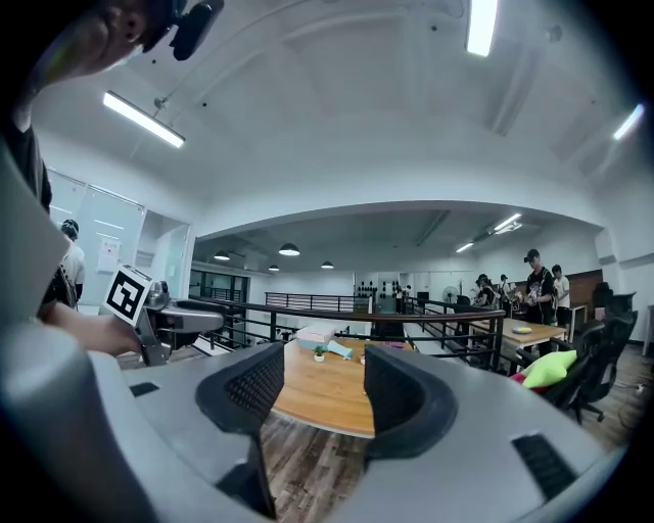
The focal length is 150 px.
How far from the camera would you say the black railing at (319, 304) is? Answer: 751.3cm.
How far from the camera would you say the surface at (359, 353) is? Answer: 102.7cm.
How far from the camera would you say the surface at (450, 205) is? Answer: 134.8cm.
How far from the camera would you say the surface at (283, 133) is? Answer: 205.9cm.
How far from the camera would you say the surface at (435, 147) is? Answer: 139.2cm.
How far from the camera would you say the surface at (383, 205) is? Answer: 154.6cm.
